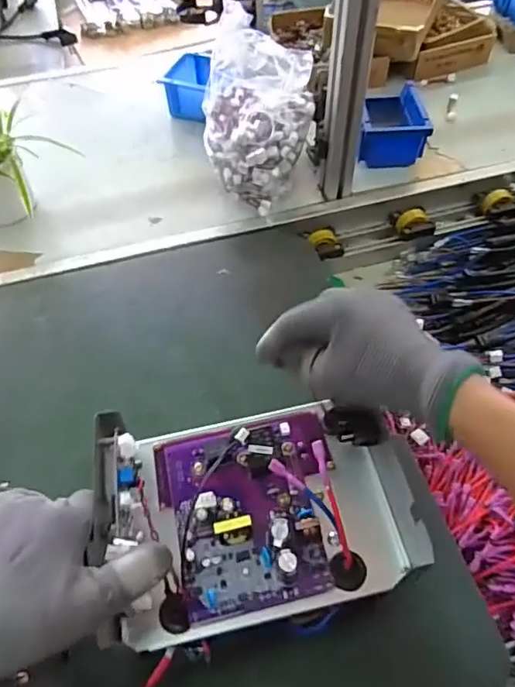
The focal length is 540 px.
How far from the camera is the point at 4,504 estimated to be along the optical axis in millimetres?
334

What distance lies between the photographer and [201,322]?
0.69 meters

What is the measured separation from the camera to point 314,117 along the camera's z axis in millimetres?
746

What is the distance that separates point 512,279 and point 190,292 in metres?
0.46

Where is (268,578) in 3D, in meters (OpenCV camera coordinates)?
(0.007, 0.160, 0.380)

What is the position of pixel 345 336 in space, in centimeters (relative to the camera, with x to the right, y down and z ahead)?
(5.6, -0.5, 34.9)

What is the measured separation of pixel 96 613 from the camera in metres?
0.30

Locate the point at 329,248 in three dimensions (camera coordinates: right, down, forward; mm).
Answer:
(105, -140, 783)

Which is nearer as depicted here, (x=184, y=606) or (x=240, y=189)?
(x=184, y=606)

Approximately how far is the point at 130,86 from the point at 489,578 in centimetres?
102.5

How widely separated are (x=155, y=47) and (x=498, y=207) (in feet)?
2.95

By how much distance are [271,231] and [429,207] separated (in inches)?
10.22

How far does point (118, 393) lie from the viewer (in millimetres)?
630

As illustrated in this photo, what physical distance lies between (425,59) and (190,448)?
0.86 metres

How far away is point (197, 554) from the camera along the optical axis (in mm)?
387

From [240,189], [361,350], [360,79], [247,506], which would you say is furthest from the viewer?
[240,189]

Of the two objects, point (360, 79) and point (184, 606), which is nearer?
point (184, 606)

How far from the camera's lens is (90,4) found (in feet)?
4.38

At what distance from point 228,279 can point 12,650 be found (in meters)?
0.51

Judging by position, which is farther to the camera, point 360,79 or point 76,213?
point 76,213

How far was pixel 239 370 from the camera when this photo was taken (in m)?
0.64

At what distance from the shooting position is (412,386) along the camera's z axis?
1.066 feet

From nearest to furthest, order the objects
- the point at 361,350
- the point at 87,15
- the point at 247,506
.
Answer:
1. the point at 361,350
2. the point at 247,506
3. the point at 87,15
